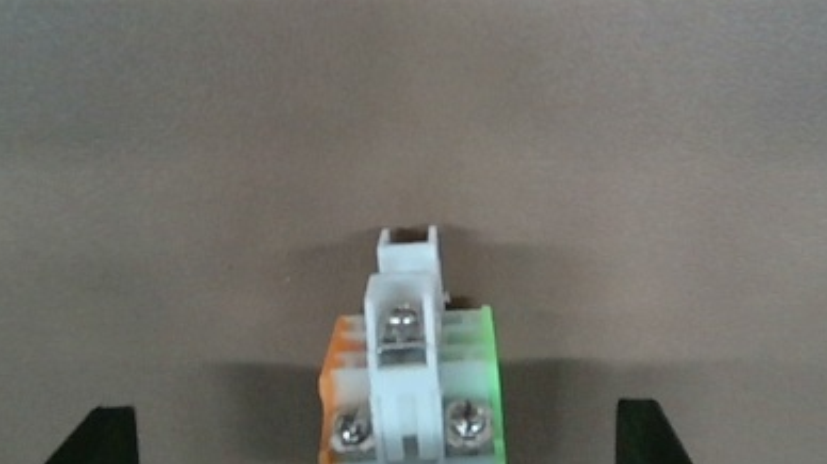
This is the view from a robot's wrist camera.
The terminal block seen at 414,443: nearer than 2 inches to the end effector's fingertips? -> yes
